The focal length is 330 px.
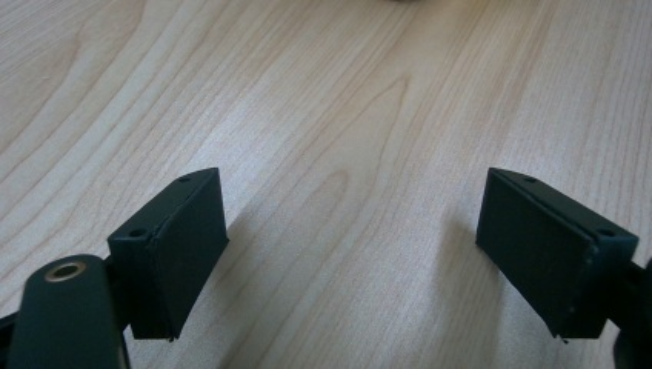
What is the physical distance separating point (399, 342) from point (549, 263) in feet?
0.140

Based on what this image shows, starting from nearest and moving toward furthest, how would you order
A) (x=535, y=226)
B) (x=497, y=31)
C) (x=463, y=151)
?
1. (x=535, y=226)
2. (x=463, y=151)
3. (x=497, y=31)

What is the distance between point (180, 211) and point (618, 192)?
13.2 cm

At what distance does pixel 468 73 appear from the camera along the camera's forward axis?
0.433 feet

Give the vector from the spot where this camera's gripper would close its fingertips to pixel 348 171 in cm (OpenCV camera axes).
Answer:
(-0.2, -0.6, 0.0)

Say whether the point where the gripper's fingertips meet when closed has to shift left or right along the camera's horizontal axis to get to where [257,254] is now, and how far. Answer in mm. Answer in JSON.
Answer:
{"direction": "left", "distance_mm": 30}

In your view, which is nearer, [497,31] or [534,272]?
[534,272]

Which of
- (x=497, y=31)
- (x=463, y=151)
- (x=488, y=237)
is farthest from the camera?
(x=497, y=31)

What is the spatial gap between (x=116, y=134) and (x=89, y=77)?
0.032 metres

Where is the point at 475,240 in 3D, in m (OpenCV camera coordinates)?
(0.045, 0.017, 0.101)

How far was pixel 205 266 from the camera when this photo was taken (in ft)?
0.263

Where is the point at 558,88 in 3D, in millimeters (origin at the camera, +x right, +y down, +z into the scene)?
(91, -38, 129)

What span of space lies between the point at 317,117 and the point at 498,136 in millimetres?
65

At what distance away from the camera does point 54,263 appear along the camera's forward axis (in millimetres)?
61

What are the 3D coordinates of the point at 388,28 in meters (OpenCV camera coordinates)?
(0.027, -0.067, 0.143)

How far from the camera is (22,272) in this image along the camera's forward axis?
97 mm

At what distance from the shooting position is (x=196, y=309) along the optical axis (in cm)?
9.2

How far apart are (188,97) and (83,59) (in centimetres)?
5.1

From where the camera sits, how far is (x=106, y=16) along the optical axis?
145 millimetres

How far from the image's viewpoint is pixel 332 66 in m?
0.133

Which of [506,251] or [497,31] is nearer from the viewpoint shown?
[506,251]

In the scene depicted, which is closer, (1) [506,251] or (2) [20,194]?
(1) [506,251]

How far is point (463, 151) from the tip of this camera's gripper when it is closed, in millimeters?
40

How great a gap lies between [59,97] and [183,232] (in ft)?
0.329

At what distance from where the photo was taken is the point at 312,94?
0.415 ft

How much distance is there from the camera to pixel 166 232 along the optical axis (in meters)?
0.064

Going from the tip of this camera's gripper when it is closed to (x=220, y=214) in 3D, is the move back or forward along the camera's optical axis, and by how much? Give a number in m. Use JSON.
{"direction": "back", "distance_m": 0.021}
